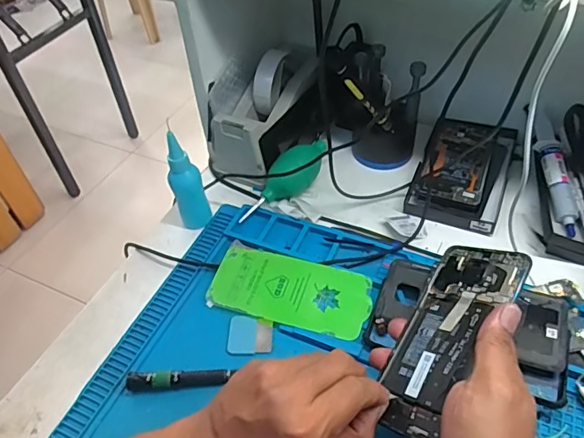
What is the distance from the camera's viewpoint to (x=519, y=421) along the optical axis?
284mm

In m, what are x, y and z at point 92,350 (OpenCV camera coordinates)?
(-0.189, 0.125, 0.460)

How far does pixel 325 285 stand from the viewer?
0.485 metres

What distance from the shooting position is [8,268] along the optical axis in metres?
1.578

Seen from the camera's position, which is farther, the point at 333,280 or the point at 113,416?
the point at 333,280

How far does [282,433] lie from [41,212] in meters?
1.614

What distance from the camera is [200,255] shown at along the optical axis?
536 mm

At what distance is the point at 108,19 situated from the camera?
2.509 m

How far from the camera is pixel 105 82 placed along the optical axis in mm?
1886

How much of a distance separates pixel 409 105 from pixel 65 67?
165.4 cm

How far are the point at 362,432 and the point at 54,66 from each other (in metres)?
1.880

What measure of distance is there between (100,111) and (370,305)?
1755 millimetres

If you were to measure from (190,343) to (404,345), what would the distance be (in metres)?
0.200

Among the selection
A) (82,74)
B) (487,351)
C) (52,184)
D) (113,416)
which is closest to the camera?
(487,351)

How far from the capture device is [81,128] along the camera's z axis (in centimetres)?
191.6

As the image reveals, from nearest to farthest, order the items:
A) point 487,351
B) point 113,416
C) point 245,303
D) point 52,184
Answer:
point 487,351, point 113,416, point 245,303, point 52,184

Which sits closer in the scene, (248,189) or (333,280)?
(333,280)

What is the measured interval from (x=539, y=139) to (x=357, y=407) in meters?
0.399

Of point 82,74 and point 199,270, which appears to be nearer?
point 199,270

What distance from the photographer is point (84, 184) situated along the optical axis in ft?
5.693

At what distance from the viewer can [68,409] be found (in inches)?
16.90

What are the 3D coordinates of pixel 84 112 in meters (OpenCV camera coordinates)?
(-0.812, -0.416, 1.905)

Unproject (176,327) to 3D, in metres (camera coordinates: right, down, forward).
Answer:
(-0.112, 0.106, 0.473)
